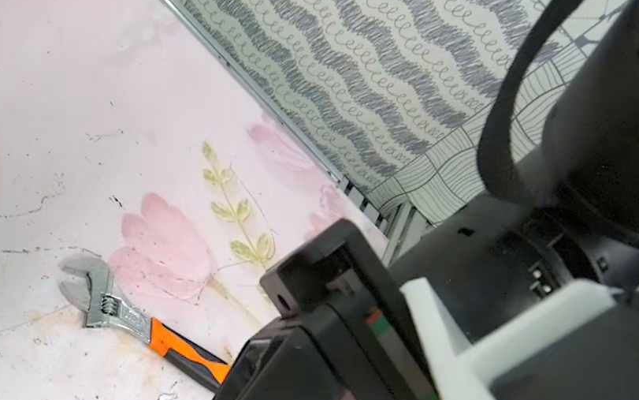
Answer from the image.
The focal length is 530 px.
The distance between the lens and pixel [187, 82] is 61.0 cm.
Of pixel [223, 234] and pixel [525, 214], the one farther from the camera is pixel [223, 234].
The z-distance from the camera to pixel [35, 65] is 48.9 cm.
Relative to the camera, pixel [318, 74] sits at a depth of 72.3 cm.
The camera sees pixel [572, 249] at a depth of 17.4 cm.
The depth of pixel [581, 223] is 17.1 cm.
